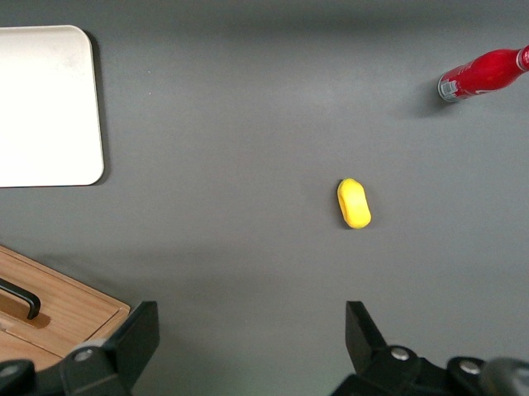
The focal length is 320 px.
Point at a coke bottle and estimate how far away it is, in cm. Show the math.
Position in the image: (489, 73)
Edge pixels: (479, 57), (490, 90)
Size in pixels = sqrt((490 - 479)^2 + (90 - 57)^2) = 35 px
Physical size ≈ 4.8 cm
Distance from the camera = focal length * physical size / size in pixels = 320 * 4.8 / 35 = 43.9 cm
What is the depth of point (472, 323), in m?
0.583
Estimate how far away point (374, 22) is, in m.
0.514
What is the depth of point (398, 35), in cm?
51.6
